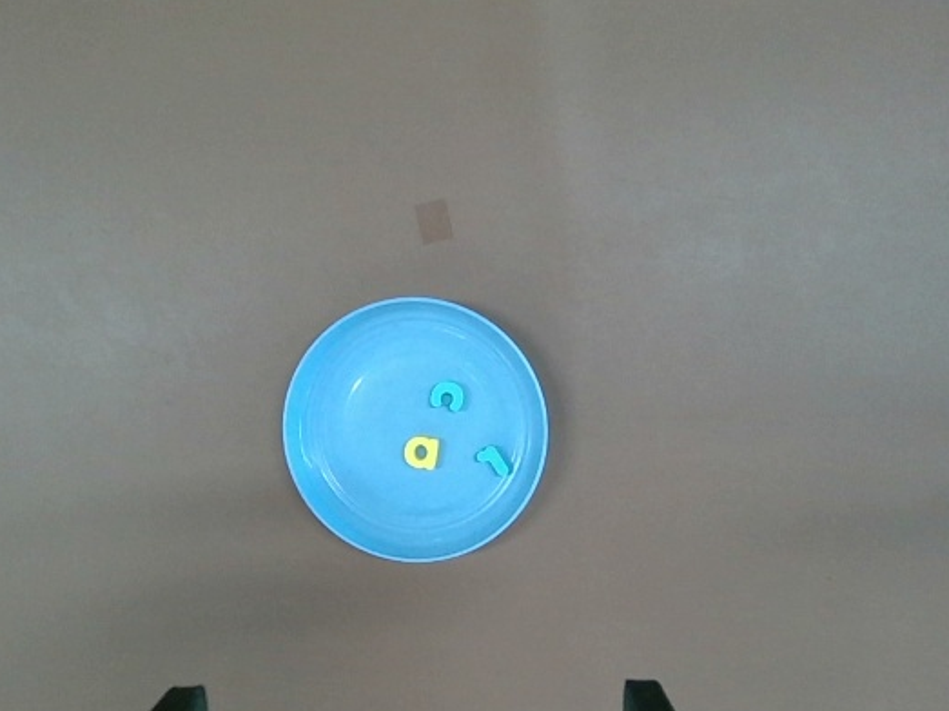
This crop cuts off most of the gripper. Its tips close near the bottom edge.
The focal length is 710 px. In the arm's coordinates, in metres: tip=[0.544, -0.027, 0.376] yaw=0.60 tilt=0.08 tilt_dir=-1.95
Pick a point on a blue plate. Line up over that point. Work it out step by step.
Blue plate: pixel (351, 474)
Where the gripper would land: (486, 449)
Offset right in the picture ≈ -0.104 m
Offset up in the picture ≈ -0.020 m
Picture right, in the arm's axes = (cos(yaw), sin(yaw)) = (cos(0.60), sin(0.60)) = (0.825, 0.565)
Picture up, in the arm's axes = (-sin(yaw), cos(yaw)) = (-0.565, 0.825)
Move = offset right * picture right + offset up * picture up = -0.104 * (0.825, 0.565) + (-0.020) * (-0.565, 0.825) = (-0.074, -0.075) m
Goal = tip + move = (0.544, -0.027) + (-0.074, -0.075) = (0.470, -0.102) m
Length of the move = sqrt((-0.074)^2 + (-0.075)^2) = 0.105 m
Lined up before moving (within 0.02 m)? 0.105 >= 0.02, so no
